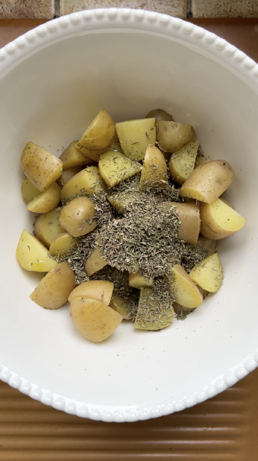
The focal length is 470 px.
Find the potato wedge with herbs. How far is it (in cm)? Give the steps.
Location: (208, 181)
Opposite edges: (182, 196), (231, 168)
Apparent size = √((231 - 182)² + (196 - 168)²) = 56 px
Real size ≈ 4.5 cm
Distance from the camera = focal length × real size / apparent size = 470 × 4.5 / 56 = 37.8 cm
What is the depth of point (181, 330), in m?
0.389
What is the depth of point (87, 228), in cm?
38.7
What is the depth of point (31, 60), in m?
0.350
